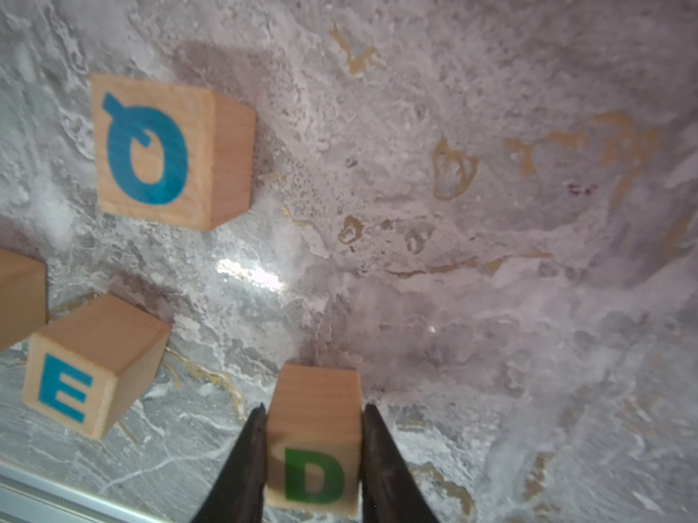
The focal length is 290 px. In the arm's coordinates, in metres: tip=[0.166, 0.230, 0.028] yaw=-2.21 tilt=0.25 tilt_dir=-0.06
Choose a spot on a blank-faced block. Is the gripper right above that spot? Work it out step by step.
Blank-faced block: at (313, 427)
Where the gripper would land: (310, 423)
Offset right in the picture ≈ 0.002 m
Offset up in the picture ≈ 0.007 m
Picture right, in the arm's axes = (cos(yaw), sin(yaw)) = (cos(-2.21), sin(-2.21)) = (-0.597, -0.803)
Picture up, in the arm's axes = (-sin(yaw), cos(yaw)) = (0.803, -0.597)
Move = offset right × picture right + offset up × picture up = 0.002 × (-0.597, -0.803) + 0.007 × (0.803, -0.597) = (0.004, -0.006) m
Target = tip + move = (0.166, 0.230) + (0.004, -0.006) = (0.170, 0.224) m
Distance to move = √(0.004² + (-0.006)²) = 0.007 m
Lined up (within 0.02 m)? 0.007 < 0.02, so yes
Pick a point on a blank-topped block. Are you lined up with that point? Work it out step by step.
Blank-topped block: at (95, 354)
Where the gripper would land: (310, 423)
Offset right in the picture ≈ -0.067 m
Offset up in the picture ≈ 0.021 m
Picture right, in the arm's axes = (cos(yaw), sin(yaw)) = (cos(-2.21), sin(-2.21)) = (-0.597, -0.803)
Picture up, in the arm's axes = (-sin(yaw), cos(yaw)) = (0.803, -0.597)
Move = offset right × picture right + offset up × picture up = -0.067 × (-0.597, -0.803) + 0.021 × (0.803, -0.597) = (0.057, 0.041) m
Target = tip + move = (0.166, 0.230) + (0.057, 0.041) = (0.223, 0.271) m
Distance to move = √(0.057² + 0.041²) = 0.070 m
Lined up (within 0.02 m)? 0.070 ≥ 0.02, so no
